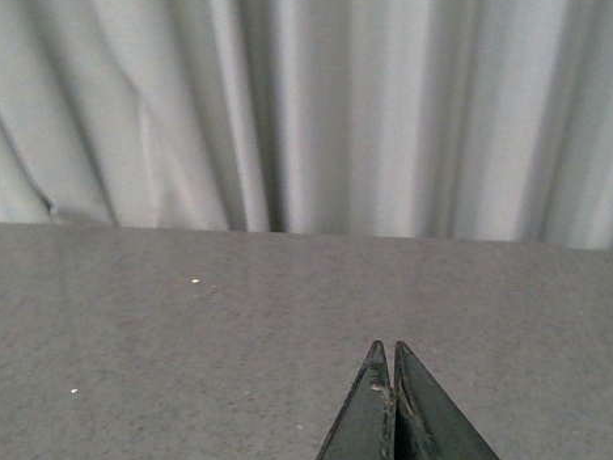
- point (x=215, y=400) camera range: 44.3 cm
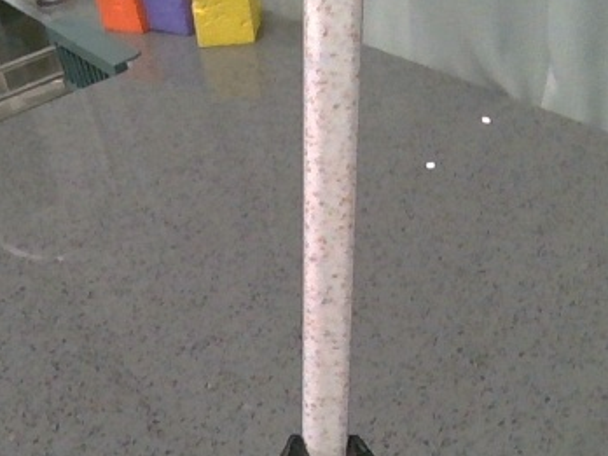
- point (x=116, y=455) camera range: 32.7 cm
